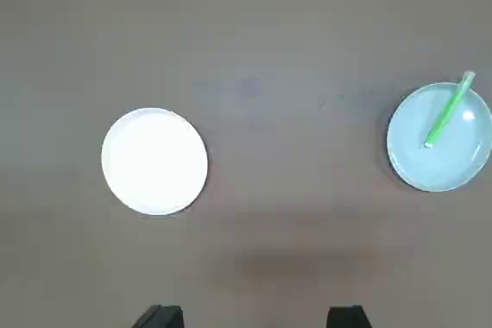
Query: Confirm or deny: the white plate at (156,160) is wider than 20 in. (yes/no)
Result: no
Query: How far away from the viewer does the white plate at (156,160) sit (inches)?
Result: ~23 in
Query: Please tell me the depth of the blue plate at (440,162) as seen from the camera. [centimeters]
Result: ~59 cm
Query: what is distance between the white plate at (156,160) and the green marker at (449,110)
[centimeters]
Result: ~51 cm
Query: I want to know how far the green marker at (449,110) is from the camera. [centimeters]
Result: ~56 cm
